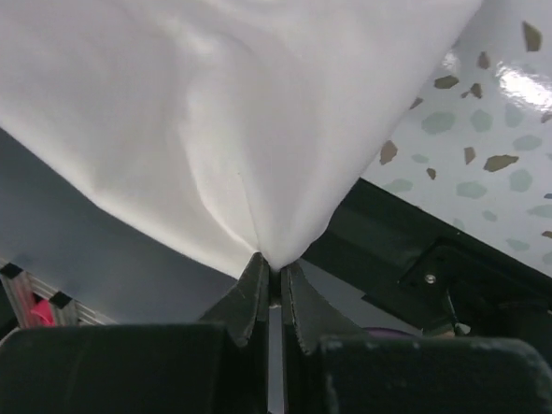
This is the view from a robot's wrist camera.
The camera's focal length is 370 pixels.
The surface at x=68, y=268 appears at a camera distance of 61 cm.
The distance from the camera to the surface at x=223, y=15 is 21 cm.
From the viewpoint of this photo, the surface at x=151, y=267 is 50 cm away.
